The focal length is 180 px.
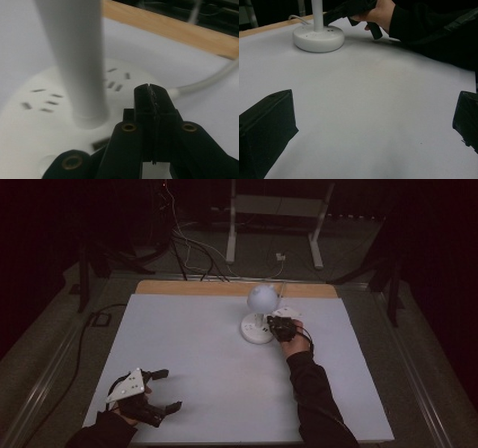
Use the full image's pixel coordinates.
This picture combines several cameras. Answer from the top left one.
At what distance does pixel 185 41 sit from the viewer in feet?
0.87

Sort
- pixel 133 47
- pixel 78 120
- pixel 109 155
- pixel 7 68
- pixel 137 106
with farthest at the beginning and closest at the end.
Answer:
pixel 133 47 → pixel 7 68 → pixel 78 120 → pixel 137 106 → pixel 109 155

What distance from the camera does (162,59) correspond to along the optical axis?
201mm

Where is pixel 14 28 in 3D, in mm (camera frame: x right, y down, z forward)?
(-132, -77, 232)

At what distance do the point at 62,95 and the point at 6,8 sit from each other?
8.87 inches

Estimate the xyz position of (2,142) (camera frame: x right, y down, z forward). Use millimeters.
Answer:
(-65, 30, 103)

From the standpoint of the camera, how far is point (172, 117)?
2.91 inches

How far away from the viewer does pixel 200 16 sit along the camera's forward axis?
1630 mm

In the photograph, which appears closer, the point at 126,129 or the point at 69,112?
the point at 126,129

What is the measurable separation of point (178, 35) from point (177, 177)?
0.25 m

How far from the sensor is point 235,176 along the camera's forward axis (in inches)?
1.83

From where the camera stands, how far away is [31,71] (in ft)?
0.60

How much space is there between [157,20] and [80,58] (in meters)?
0.27

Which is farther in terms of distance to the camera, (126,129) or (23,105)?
(23,105)

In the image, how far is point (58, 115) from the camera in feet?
0.37

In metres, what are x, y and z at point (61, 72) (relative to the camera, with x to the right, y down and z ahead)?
(-0.026, -0.008, 0.081)

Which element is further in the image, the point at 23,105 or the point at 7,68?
the point at 7,68

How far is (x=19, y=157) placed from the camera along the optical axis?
0.10m

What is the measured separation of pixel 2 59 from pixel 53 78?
97 mm

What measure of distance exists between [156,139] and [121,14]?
0.918 feet

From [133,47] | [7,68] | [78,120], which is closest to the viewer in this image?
[78,120]

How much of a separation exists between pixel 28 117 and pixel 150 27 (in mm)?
239

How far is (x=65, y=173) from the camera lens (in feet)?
0.17
